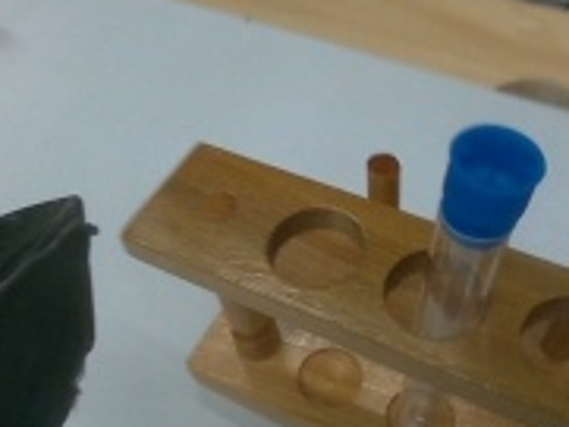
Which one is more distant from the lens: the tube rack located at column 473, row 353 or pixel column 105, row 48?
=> Pixel column 105, row 48 is further.
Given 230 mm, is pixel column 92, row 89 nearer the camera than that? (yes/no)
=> no
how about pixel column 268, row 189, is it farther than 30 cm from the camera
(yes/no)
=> no
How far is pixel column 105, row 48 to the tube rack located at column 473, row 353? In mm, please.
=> Just about 283 mm.
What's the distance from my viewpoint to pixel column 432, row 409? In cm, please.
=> Pixel column 432, row 409 sits about 20.1 cm away.
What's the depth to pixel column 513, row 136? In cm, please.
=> Looks like 11.8 cm.
